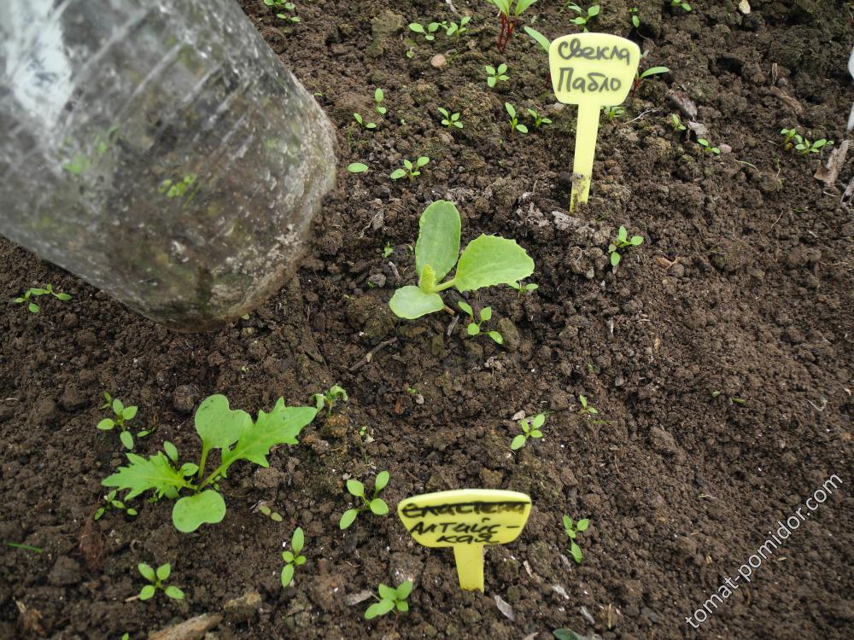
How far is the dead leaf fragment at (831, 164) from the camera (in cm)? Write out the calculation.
Edges: (846, 139), (826, 186)
True size ~ 3.8 cm
Size in the image = sqrt((846 - 826)**2 + (186 - 139)**2) = 51 px
Focal length ~ 590 px
Depth = focal length * true size / size in the image = 590 * 3.8 / 51 = 44.0 cm
